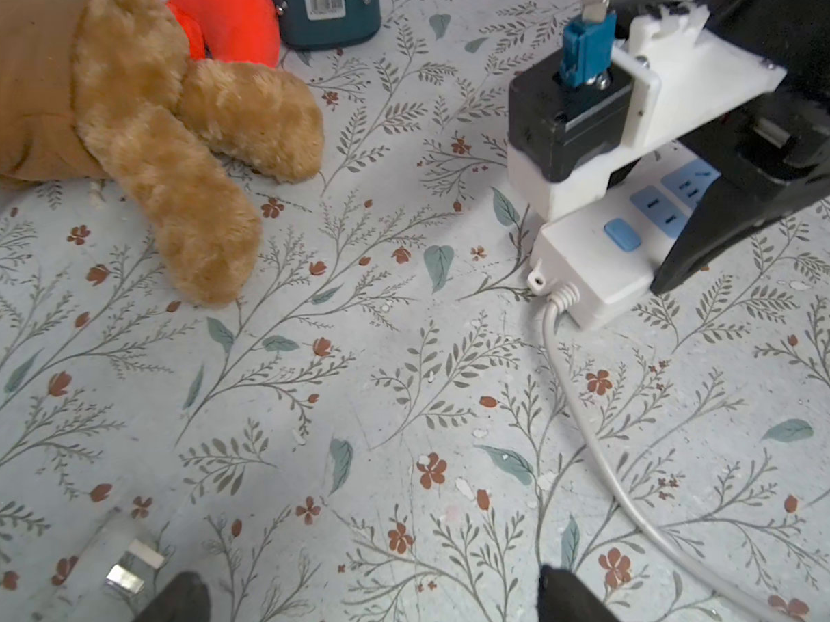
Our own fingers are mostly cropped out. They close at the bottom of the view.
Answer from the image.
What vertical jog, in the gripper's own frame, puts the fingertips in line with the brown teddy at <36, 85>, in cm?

up by 8.8

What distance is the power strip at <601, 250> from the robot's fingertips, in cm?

21.9

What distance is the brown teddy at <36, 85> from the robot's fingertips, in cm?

30.3

